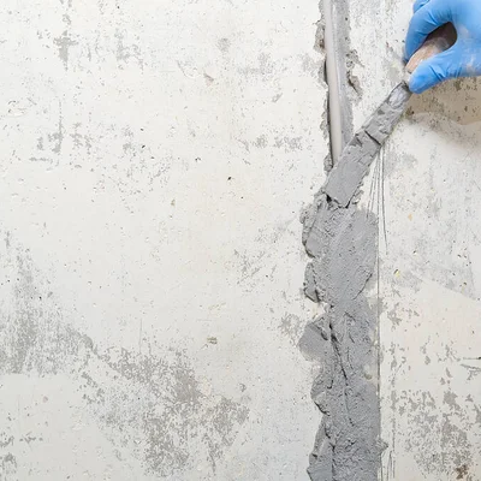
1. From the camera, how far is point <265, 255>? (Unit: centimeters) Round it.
85
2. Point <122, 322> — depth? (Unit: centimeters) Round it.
81
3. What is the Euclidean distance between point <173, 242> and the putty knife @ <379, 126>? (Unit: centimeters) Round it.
21
